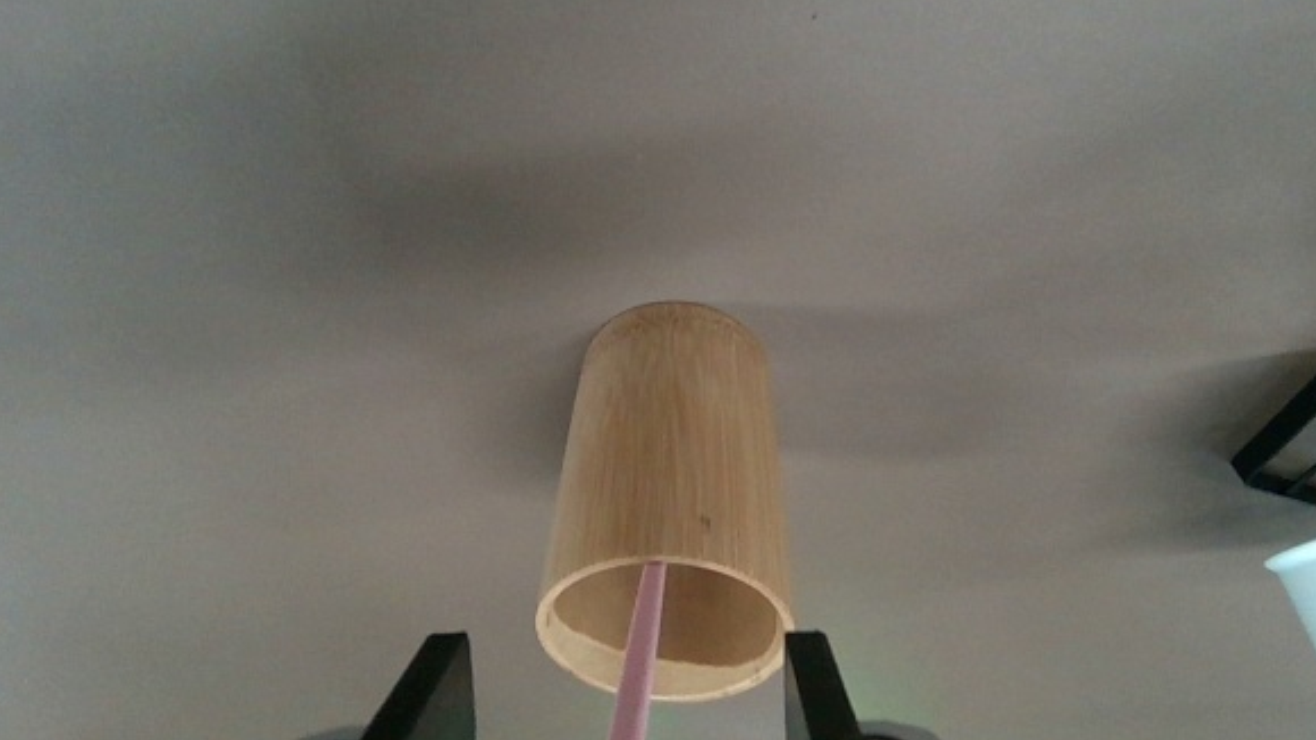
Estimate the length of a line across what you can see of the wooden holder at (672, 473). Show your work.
Actual size ~ 7.8 cm
Opposite edges: (560, 480), (783, 520)
Size in the image = sqrt((783 - 560)**2 + (520 - 480)**2) = 227 px
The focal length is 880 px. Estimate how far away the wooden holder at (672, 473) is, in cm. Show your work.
Distance = focal length * actual size / size in the image = 880 * 7.8 / 227 = 30.2 cm
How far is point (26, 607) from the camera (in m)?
0.492
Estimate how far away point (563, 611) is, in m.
0.292
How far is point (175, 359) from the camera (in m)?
0.379
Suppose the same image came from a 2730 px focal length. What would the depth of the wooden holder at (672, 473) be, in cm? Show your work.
Distance = focal length * actual size / size in the image = 2730 * 7.8 / 227 = 93.8 cm
